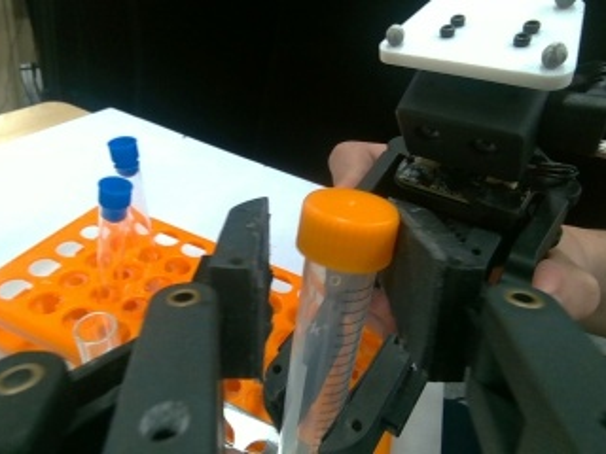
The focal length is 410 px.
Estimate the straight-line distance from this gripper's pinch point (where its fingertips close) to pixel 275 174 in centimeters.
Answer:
41.3

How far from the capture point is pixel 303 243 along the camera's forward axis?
8.9 centimetres

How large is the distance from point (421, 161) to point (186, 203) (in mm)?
310

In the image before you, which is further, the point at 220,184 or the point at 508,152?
the point at 220,184

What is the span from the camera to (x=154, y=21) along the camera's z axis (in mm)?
1214

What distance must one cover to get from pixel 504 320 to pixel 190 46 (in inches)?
51.67

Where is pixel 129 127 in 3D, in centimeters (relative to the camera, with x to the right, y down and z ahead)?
(-23.3, -13.3, 54.0)

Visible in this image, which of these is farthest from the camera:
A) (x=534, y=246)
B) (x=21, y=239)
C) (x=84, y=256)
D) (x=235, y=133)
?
(x=235, y=133)

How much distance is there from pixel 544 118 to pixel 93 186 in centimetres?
40.6

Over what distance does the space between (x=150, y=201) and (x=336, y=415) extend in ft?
1.171

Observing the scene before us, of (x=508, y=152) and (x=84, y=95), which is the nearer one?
(x=508, y=152)

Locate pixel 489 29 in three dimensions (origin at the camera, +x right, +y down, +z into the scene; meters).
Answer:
(0.053, -0.056, 0.118)

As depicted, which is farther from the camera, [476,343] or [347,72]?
[347,72]

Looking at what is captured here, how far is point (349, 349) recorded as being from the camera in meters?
0.096

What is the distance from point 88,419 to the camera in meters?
0.060

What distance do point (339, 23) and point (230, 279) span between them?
1.063 m

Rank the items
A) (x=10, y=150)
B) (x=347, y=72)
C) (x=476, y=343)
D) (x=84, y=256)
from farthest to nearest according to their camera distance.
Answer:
(x=347, y=72) > (x=10, y=150) > (x=84, y=256) > (x=476, y=343)

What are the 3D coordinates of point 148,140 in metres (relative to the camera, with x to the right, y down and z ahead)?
(-0.200, -0.111, 0.521)

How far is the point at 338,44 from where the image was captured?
1024 millimetres

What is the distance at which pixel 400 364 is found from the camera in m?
0.117

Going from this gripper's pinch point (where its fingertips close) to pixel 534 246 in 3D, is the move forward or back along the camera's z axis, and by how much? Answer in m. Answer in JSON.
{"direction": "forward", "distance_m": 0.018}

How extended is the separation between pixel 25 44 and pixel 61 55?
41.8 centimetres

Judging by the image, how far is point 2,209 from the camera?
0.351 metres

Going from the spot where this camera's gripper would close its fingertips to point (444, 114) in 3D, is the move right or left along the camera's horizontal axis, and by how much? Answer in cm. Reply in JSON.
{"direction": "right", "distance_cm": 3.8}

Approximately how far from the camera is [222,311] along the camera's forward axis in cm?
7.3

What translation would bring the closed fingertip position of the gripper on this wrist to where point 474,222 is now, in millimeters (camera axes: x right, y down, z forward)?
(56, -4, 36)

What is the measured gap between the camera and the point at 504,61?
109 mm
